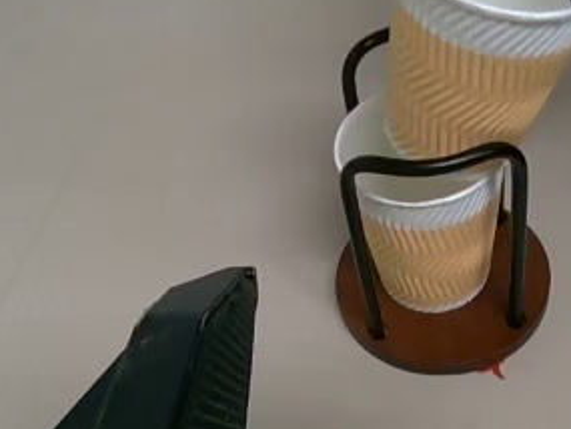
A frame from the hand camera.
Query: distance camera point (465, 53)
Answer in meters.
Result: It's about 0.251 meters away.
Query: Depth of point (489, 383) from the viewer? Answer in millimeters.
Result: That's 339 millimeters.
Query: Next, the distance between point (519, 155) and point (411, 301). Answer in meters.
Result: It's about 0.099 meters.
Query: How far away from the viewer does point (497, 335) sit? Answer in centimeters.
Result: The camera is 34.7 centimeters from point (497, 335).
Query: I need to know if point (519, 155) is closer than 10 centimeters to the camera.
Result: No
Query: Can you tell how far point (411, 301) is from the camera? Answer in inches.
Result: Estimated at 14.0 inches.
